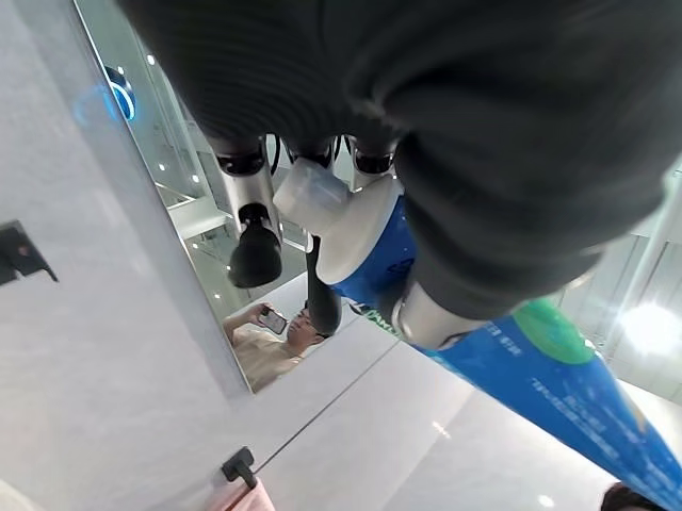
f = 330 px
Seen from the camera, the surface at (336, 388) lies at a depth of 0.800 metres.
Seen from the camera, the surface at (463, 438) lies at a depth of 1.141 metres.
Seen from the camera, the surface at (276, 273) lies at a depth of 0.120 metres.
